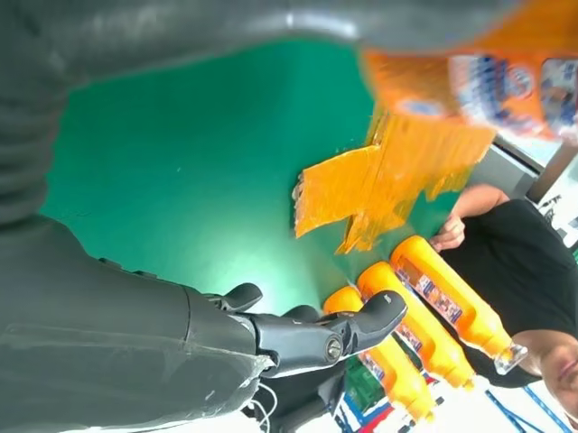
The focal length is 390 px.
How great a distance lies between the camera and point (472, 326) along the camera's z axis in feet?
2.236

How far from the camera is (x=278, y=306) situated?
699 mm

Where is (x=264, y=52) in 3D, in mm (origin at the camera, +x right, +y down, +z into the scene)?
(-22, -145, 347)

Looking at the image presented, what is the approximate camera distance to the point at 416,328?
704 mm

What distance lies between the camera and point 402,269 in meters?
0.810

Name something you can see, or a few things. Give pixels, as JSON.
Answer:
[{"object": "held bottle", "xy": [549, 81]}]

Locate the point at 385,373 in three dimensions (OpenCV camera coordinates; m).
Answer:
(0.172, 0.280, 0.681)

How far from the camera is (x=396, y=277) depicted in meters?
0.823

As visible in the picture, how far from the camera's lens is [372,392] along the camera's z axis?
267.0cm

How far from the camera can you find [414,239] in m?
0.811

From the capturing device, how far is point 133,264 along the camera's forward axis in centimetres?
44.0
